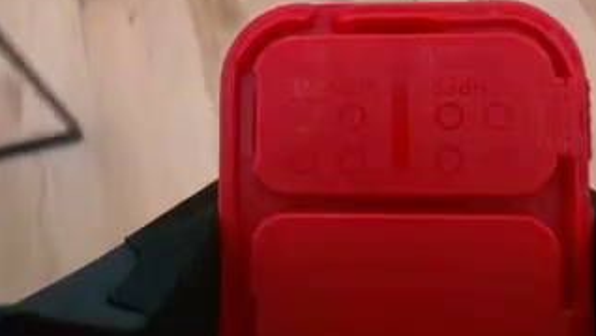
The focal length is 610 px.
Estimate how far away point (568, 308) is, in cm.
7.4
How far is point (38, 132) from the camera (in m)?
0.454
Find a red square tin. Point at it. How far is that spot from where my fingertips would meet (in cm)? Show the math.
Where the fingertips would meet: pixel (385, 197), depth ≈ 11.0 cm
Red square tin: pixel (403, 207), depth ≈ 7.7 cm
Ahead = object depth - fingertip depth = 7.7 - 11.0 = -3.3 cm
Right of the fingertips ≈ -0.1 cm
Down from the fingertips ≈ -0.4 cm
Total distance = √(ahead² + right² + down²) = √((-3.3)² + (-0.1)² + (-0.4)²) = 3.3 cm
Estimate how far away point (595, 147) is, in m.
0.430
